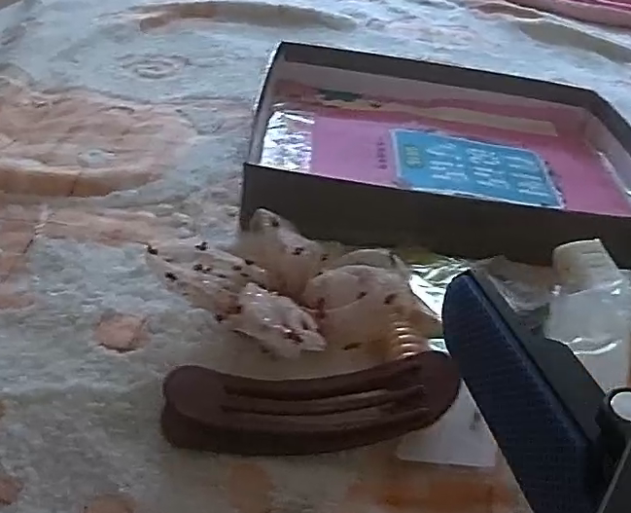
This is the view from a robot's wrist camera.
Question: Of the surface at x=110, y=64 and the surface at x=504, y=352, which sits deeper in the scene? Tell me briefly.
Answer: the surface at x=110, y=64

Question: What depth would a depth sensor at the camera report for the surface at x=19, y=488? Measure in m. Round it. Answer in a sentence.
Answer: That's 0.18 m.

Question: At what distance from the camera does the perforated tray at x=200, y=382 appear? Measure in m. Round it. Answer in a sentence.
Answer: I can't see the perforated tray here.

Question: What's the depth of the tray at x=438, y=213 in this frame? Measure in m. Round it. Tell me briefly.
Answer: Maybe 0.32 m.

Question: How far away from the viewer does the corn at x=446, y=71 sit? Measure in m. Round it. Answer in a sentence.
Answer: I'd need a view that shows the corn, and this one doesn't.

